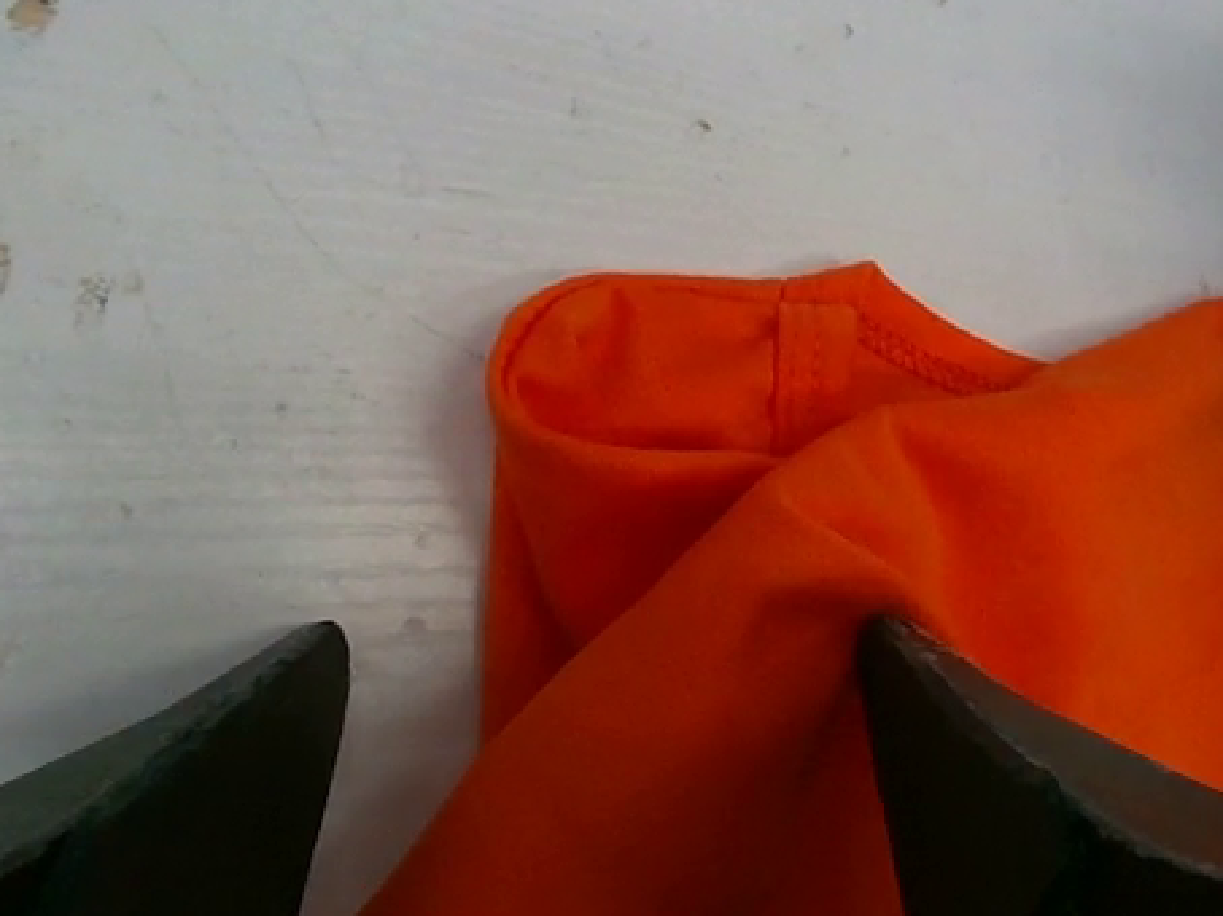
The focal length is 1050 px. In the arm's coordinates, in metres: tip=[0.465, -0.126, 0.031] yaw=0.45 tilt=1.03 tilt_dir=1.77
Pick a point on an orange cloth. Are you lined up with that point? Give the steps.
Orange cloth: at (642, 909)
Where the gripper would land, going straight down: (606, 640)
Error right in the picture ~ 0.000 m
Error up in the picture ~ -0.034 m
Picture right, in the arm's axes = (cos(yaw), sin(yaw)) = (cos(0.45), sin(0.45)) = (0.900, 0.435)
Picture up, in the arm's axes = (-sin(yaw), cos(yaw)) = (-0.435, 0.900)
Move = error right * picture right + error up * picture up = 0.000 * (0.900, 0.435) + (-0.034) * (-0.435, 0.900) = (0.015, -0.031) m
New position = tip + move = (0.465, -0.126) + (0.015, -0.031) = (0.480, -0.157) m
Length of the move = sqrt(0.015**2 + (-0.031)**2) = 0.034 m
Lined up (within 0.02 m)? 0.034 >= 0.02, so no
